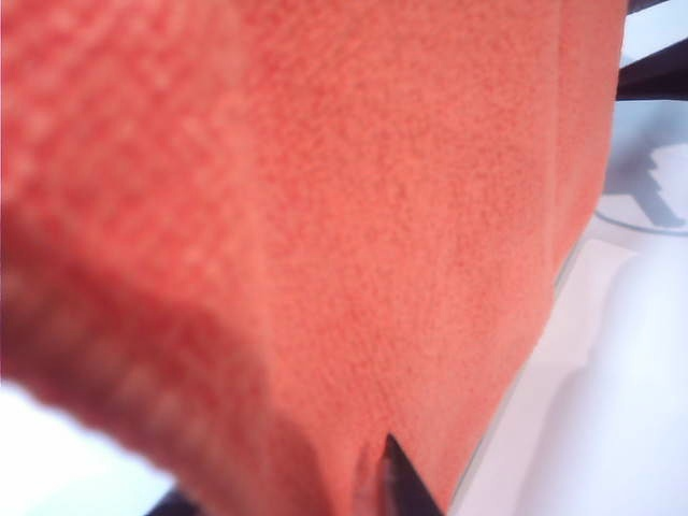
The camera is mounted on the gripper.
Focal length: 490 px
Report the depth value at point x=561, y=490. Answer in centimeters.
20.7 centimeters

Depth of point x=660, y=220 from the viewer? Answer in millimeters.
303 millimeters

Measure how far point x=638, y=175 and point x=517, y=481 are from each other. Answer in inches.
8.9 inches

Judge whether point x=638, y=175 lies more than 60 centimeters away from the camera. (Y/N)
N

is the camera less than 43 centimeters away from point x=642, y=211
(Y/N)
Y

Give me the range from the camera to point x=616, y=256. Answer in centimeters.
28.4 centimeters

